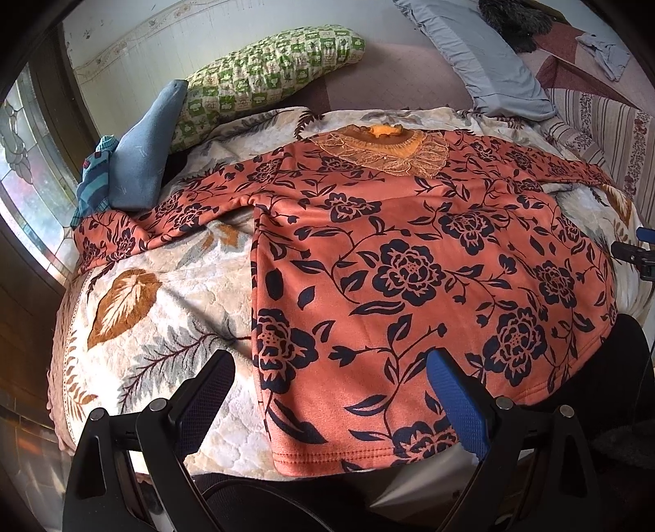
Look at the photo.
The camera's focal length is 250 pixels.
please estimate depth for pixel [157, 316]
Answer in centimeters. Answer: ~28.2 centimeters
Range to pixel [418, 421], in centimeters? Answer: ~18.9 centimeters
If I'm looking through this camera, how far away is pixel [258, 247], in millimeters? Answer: ~290 millimeters
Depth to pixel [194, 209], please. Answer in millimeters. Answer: ~396 millimeters
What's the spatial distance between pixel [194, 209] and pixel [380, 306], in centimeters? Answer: ~35.6 centimeters
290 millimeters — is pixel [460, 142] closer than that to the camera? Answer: no
